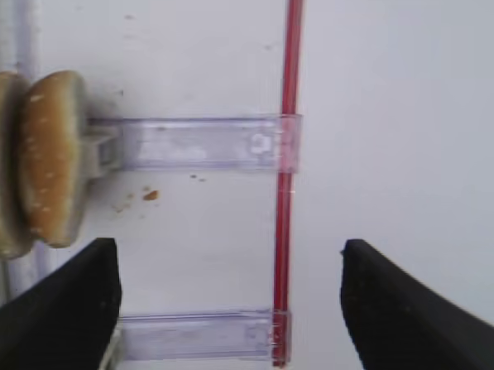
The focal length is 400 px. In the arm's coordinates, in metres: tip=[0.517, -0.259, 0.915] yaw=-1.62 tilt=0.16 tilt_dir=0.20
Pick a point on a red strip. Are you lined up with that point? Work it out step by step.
Red strip: at (287, 180)
Where the gripper would land: (238, 158)
Error right in the picture ≈ 0.033 m
Error up in the picture ≈ -0.016 m
Picture right, in the arm's axes = (cos(yaw), sin(yaw)) = (cos(-1.62), sin(-1.62)) = (-0.049, -0.999)
Picture up, in the arm's axes = (-sin(yaw), cos(yaw)) = (0.999, -0.049)
Move = error right × picture right + error up × picture up = 0.033 × (-0.049, -0.999) + (-0.016) × (0.999, -0.049) = (-0.018, -0.032) m
New position = tip + move = (0.517, -0.259) + (-0.018, -0.032) = (0.499, -0.291) m
Length of the move = √((-0.018)² + (-0.032)²) = 0.037 m
Lined up (within 0.02 m)? 0.037 ≥ 0.02, so no
